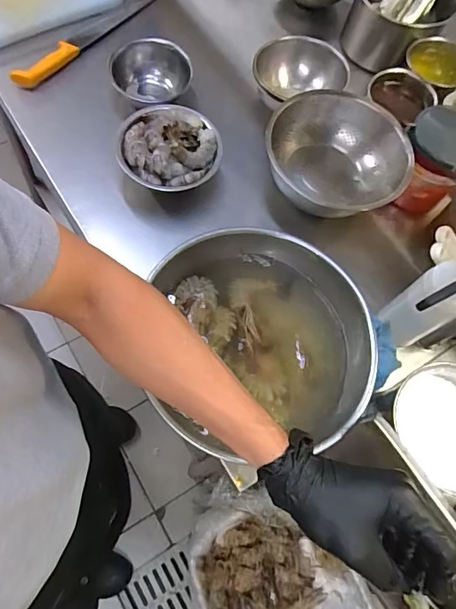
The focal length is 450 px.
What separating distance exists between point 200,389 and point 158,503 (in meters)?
1.135

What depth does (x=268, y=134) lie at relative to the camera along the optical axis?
77.0cm

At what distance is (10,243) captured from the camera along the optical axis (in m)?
0.299

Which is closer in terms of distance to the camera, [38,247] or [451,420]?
[38,247]

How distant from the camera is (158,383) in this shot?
0.391 meters

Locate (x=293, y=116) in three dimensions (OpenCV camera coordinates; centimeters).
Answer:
(11.2, -33.3, 81.5)

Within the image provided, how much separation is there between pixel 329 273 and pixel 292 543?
58.7 cm

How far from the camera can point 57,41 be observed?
2.859 feet

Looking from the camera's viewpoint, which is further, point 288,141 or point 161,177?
point 288,141

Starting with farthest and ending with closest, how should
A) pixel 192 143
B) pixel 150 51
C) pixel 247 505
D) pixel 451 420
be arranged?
pixel 247 505
pixel 150 51
pixel 192 143
pixel 451 420

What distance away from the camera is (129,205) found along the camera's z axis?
78.0 cm

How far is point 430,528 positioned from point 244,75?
847mm

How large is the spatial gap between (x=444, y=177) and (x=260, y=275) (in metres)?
0.346

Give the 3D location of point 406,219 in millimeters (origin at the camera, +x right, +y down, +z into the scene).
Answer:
(314, -153, 854)

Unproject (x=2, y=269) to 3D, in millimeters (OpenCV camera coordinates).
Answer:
(-162, -25, 304)

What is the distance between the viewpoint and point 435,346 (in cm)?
74.6

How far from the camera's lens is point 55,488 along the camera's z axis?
39.7cm

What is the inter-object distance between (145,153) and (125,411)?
966 mm

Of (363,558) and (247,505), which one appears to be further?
(247,505)

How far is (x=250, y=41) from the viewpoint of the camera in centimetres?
108.0

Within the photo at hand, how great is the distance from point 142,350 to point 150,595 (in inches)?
47.25

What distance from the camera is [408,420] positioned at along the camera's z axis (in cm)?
68.3

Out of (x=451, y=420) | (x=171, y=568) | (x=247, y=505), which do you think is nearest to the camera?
(x=451, y=420)
